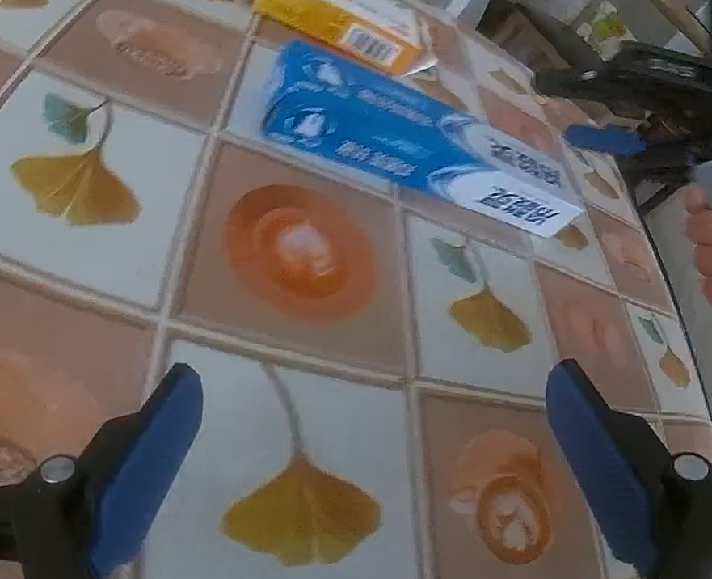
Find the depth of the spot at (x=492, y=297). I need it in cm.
25.0 cm
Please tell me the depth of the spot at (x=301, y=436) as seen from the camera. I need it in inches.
6.3 in
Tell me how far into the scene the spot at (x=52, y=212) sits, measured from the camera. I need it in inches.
5.9 in
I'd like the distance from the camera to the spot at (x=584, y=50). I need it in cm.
117.7 cm
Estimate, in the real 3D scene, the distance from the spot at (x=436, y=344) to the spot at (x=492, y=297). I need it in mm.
55 mm
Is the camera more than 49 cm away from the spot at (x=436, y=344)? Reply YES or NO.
NO
